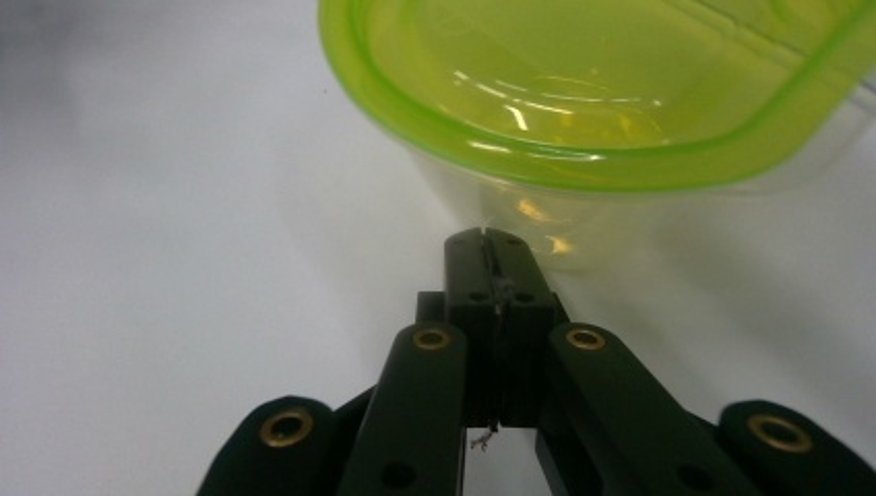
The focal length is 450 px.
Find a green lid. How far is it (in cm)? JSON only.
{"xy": [585, 96], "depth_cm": 15.3}
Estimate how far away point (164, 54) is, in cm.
20.1
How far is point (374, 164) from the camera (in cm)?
15.3
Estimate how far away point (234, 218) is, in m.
0.150
